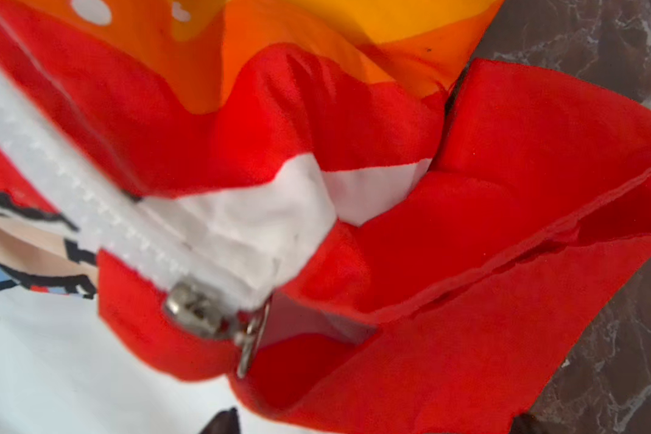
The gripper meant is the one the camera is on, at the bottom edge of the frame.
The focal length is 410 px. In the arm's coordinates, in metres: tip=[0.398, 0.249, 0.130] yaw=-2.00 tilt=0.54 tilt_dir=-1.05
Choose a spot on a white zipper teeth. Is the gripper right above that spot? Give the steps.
White zipper teeth: pixel (52, 166)
Where the gripper would land: (286, 296)
Error right in the picture ≈ -0.060 m
Error up in the picture ≈ 0.056 m
Picture right, in the arm's axes = (cos(yaw), sin(yaw)) = (cos(-2.00), sin(-2.00)) = (-0.416, -0.909)
Picture up, in the arm's axes = (-sin(yaw), cos(yaw)) = (0.909, -0.416)
Move = error right × picture right + error up × picture up = -0.060 × (-0.416, -0.909) + 0.056 × (0.909, -0.416) = (0.076, 0.031) m
New position = tip + move = (0.398, 0.249) + (0.076, 0.031) = (0.474, 0.280) m
Distance to move = √(0.076² + 0.031²) = 0.082 m
Lined up (within 0.02 m)? 0.082 ≥ 0.02, so no
